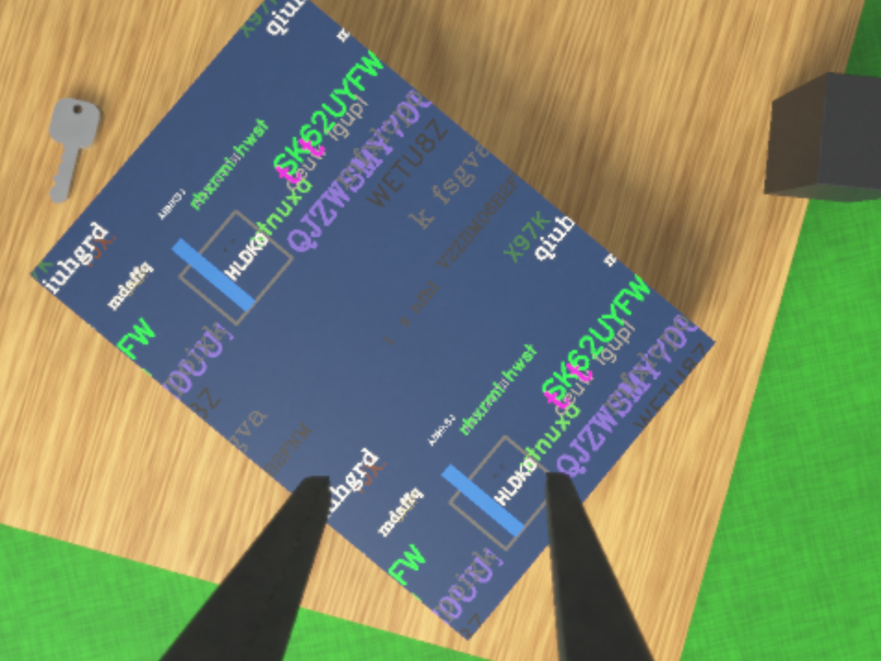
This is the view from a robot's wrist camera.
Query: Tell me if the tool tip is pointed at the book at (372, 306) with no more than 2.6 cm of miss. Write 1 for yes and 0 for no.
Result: 0
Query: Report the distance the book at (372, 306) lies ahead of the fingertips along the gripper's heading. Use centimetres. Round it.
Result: Approx. 15 cm.
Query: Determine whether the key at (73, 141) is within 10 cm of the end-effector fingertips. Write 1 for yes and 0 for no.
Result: 0
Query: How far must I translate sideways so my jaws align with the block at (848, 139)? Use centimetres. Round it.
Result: Right by 13 cm.
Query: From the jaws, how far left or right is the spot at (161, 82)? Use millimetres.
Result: Left by 133 mm.
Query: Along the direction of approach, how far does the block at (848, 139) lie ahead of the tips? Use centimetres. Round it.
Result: Approx. 16 cm.
